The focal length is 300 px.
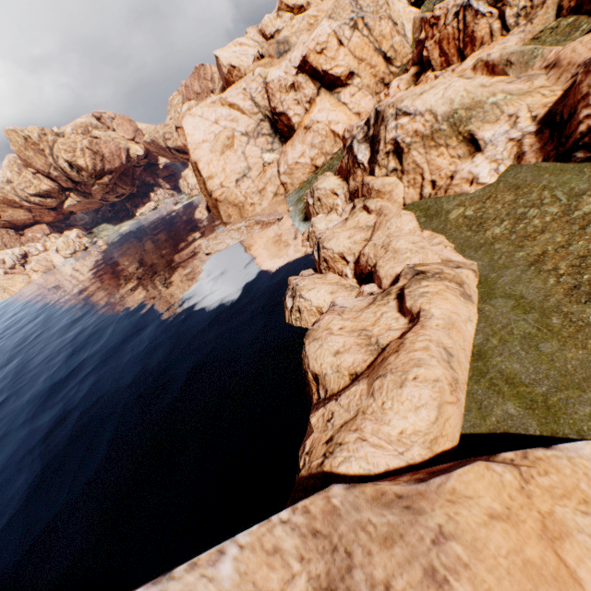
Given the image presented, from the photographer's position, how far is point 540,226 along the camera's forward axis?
49.4 ft

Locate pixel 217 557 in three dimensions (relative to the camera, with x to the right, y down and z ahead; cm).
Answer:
(-163, 546, 617)

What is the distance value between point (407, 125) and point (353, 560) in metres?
26.4

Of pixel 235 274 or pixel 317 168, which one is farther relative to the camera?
pixel 317 168

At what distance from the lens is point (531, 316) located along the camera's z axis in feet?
40.6

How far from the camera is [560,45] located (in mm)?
25719

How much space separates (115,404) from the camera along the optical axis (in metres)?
23.7

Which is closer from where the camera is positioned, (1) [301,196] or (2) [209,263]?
(2) [209,263]

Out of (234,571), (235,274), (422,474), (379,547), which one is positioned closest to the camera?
(379,547)

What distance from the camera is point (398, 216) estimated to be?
19766 millimetres

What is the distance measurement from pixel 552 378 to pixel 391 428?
6840 millimetres

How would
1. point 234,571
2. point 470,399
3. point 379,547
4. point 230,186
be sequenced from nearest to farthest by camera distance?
1. point 379,547
2. point 234,571
3. point 470,399
4. point 230,186

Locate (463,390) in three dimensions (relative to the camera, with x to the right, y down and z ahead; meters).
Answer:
(5.67, 3.20, 9.99)

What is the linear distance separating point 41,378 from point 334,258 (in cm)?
3693

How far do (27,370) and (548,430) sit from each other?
2054 inches

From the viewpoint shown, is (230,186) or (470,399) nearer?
(470,399)

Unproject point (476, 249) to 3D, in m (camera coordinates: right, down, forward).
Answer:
(10.25, -2.58, 16.69)

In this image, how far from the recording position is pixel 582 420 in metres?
9.20

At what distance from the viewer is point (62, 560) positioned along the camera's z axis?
579 inches

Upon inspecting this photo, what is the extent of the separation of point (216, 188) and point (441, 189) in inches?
1756

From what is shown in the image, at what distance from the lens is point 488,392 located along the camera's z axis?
11383 mm

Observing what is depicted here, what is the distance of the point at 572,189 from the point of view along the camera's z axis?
49.9 ft

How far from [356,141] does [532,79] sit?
13.4m
